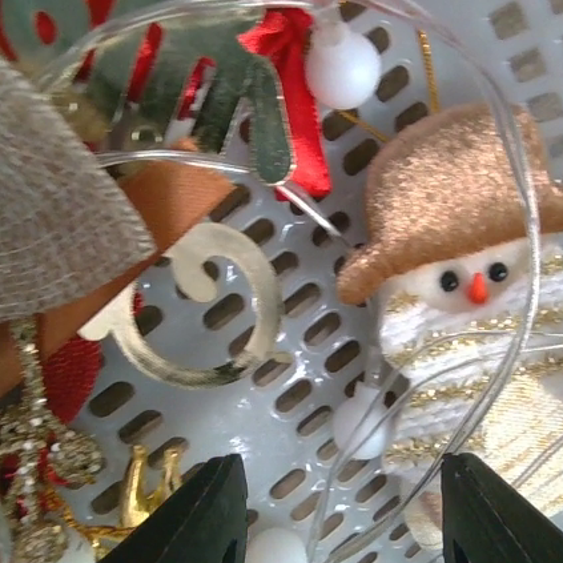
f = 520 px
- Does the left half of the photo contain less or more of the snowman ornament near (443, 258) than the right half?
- Less
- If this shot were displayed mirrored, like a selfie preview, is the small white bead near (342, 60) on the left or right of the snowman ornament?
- Right
